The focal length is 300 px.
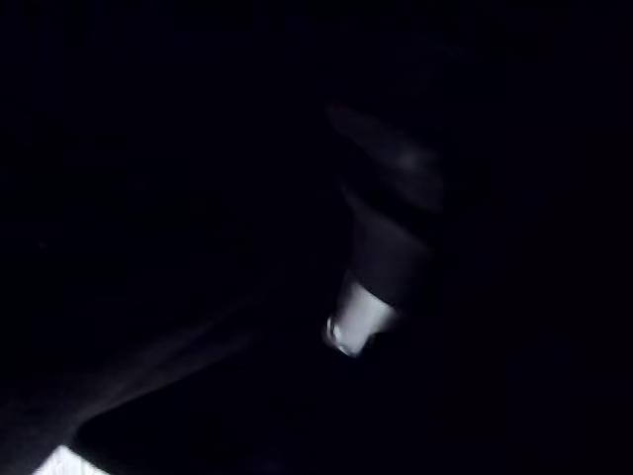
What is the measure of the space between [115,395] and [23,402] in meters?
0.015

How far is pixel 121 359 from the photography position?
62 mm

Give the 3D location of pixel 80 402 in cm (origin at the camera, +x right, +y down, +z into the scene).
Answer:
(-4.6, 2.9, 5.7)

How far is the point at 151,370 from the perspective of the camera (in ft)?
0.209

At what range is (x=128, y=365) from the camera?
0.060 m

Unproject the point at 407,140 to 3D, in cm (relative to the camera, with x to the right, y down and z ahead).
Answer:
(2.1, -2.6, 7.4)

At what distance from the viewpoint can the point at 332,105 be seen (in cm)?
9.7

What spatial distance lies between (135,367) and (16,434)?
19 millimetres

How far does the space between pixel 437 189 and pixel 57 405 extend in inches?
4.21

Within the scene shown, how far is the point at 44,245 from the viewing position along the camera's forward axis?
55 millimetres

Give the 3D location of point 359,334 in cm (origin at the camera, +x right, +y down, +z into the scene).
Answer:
(1.3, 3.4, 11.6)

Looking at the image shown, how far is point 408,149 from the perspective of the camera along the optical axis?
0.242ft

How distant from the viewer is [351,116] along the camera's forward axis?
2.97 inches

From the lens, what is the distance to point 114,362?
61 millimetres

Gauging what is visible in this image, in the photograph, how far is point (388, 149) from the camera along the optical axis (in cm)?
7.5
